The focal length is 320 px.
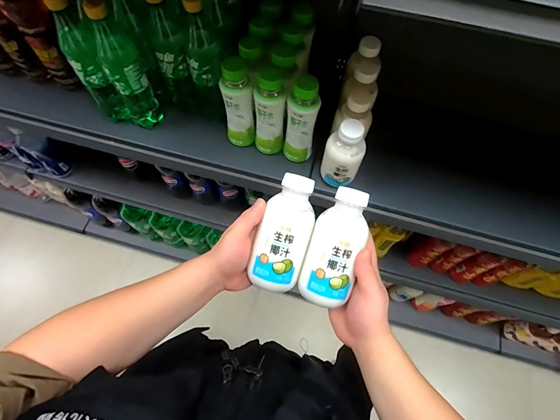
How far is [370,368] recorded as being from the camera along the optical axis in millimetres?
363

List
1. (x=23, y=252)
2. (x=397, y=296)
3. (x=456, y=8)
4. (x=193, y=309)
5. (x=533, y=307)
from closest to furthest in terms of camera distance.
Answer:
(x=456, y=8) → (x=193, y=309) → (x=533, y=307) → (x=397, y=296) → (x=23, y=252)

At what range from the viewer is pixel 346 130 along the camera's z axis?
0.502 m

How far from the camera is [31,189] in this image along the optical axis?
134.9 centimetres

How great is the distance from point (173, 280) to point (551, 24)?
1.537 feet

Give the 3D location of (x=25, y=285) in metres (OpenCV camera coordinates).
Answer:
(-1.122, 0.335, 1.425)

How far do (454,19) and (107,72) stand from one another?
519 millimetres

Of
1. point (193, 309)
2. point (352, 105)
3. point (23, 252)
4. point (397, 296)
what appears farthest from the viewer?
point (23, 252)

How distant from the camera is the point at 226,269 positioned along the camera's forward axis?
0.390 m

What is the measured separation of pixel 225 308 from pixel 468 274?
0.951 m

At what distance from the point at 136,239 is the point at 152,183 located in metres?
0.434

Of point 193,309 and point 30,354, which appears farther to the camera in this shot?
point 193,309

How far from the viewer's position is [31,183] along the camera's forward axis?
1300 millimetres

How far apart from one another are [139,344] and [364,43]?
2.007 feet

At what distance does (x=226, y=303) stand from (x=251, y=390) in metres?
1.081

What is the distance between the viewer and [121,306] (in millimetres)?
366

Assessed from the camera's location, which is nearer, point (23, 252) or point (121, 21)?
point (121, 21)

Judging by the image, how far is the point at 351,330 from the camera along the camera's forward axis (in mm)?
378

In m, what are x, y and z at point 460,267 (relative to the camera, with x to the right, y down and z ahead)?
(0.513, 0.163, 0.884)

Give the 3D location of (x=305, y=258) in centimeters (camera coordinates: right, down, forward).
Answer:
(3.2, 6.0, 39.4)

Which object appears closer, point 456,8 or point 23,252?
point 456,8

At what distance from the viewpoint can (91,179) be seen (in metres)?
1.056

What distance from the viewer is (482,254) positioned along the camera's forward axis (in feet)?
2.627
